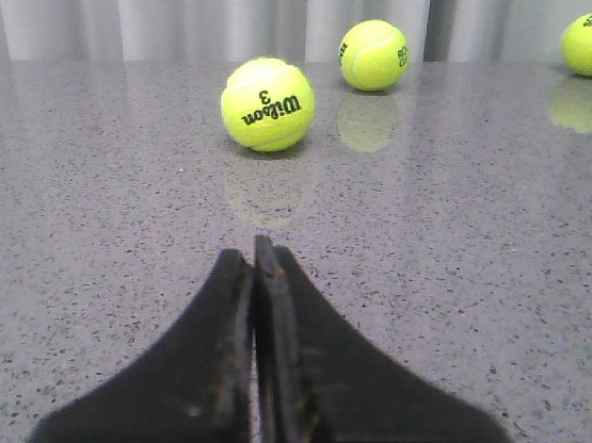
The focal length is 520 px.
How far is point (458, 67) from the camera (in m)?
0.61
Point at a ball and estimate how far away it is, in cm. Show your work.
Position in the image: (268, 97)
Edge pixels: (221, 104), (314, 104)
Apparent size = 314 - 221 = 93 px
Physical size ≈ 6.6 cm
Distance from the camera = focal length × physical size / apparent size = 520 × 6.6 / 93 = 36.9 cm
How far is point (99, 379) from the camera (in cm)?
19.6
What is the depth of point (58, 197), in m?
0.33
